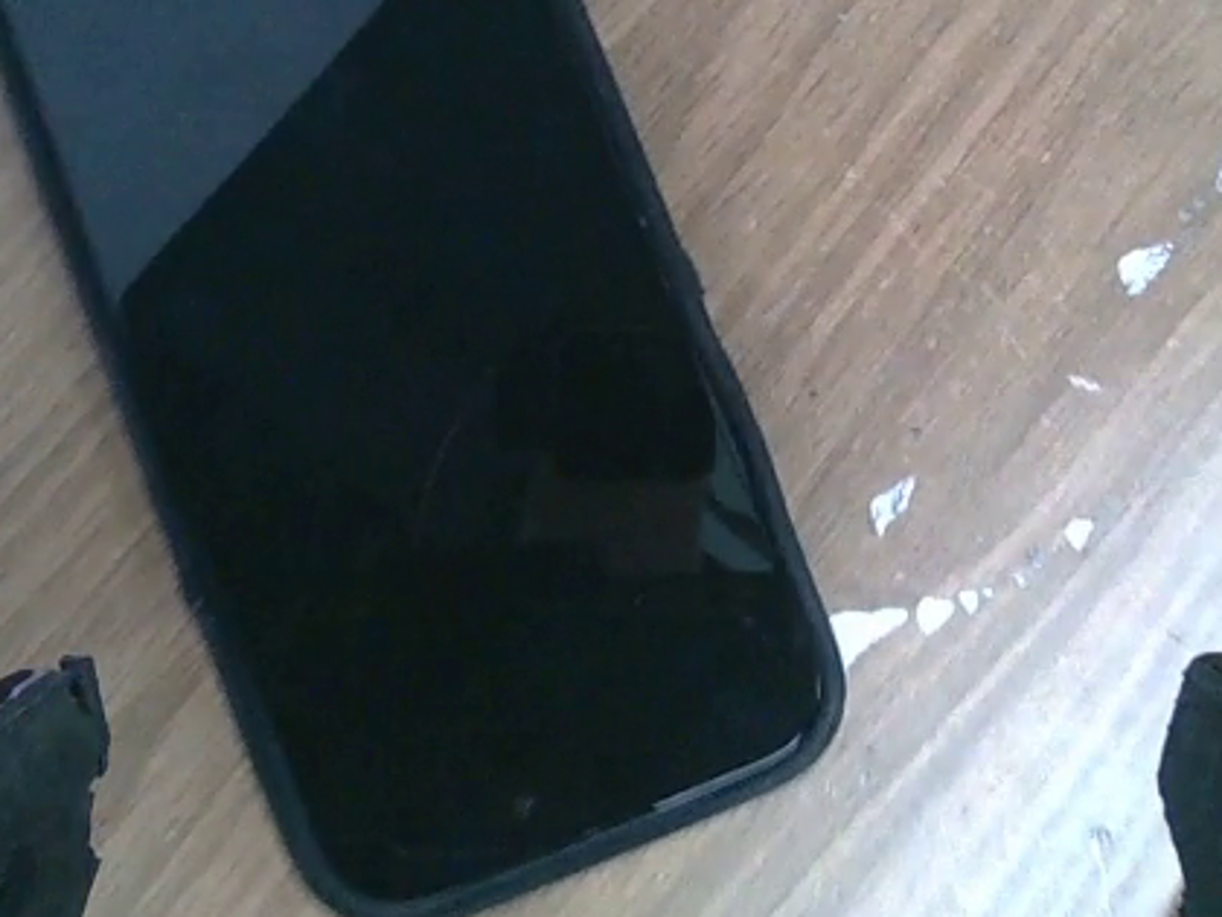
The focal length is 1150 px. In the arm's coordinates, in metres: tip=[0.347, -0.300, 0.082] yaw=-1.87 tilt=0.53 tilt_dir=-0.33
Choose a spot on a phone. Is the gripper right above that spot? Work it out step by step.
Phone: at (452, 446)
Going straight down, the gripper lands at: (618, 621)
Error right in the image: about -0.022 m
Error up in the image: about 0.024 m
Image right, in the arm's axes = (cos(yaw), sin(yaw)) = (cos(-1.87), sin(-1.87)) = (-0.295, -0.956)
Image up, in the arm's axes = (-sin(yaw), cos(yaw)) = (0.956, -0.295)
Move = error right * image right + error up * image up = -0.022 * (-0.295, -0.956) + 0.024 * (0.956, -0.295) = (0.029, 0.014) m
New position = tip + move = (0.347, -0.300) + (0.029, 0.014) = (0.376, -0.286) m
Length of the move = sqrt(0.029^2 + 0.014^2) = 0.032 m
Lined up (within 0.02 m)? 0.032 >= 0.02, so no
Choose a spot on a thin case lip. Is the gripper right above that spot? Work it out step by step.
Thin case lip: at (760, 778)
Going straight down, the gripper lands at: (618, 621)
Error right in the image: about 0.019 m
Error up in the image: about -0.021 m
Image right, in the arm's axes = (cos(yaw), sin(yaw)) = (cos(-1.87), sin(-1.87)) = (-0.295, -0.956)
Image up, in the arm's axes = (-sin(yaw), cos(yaw)) = (0.956, -0.295)
Move = error right * image right + error up * image up = 0.019 * (-0.295, -0.956) + (-0.021) * (0.956, -0.295) = (-0.026, -0.012) m
New position = tip + move = (0.347, -0.300) + (-0.026, -0.012) = (0.321, -0.312) m
Length of the move = sqrt((-0.026)^2 + (-0.012)^2) = 0.029 m
Lined up (within 0.02 m)? 0.029 >= 0.02, so no
